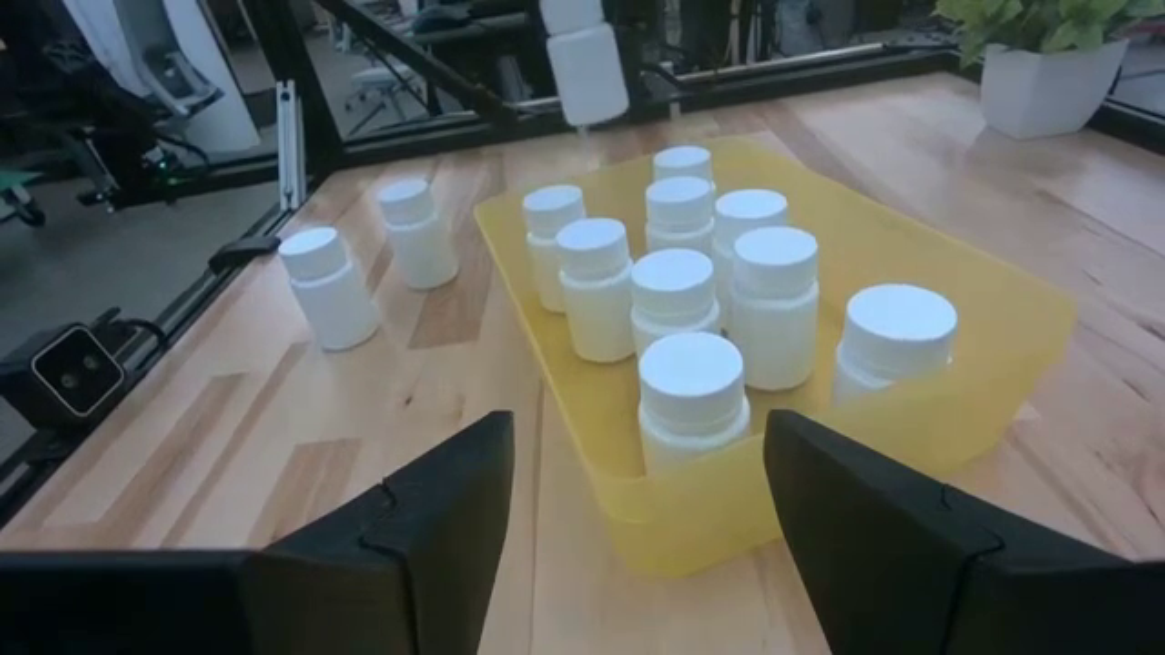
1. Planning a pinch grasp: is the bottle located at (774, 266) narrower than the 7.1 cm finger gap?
yes
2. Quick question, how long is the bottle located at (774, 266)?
7.6 cm
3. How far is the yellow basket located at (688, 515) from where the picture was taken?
19.3 cm
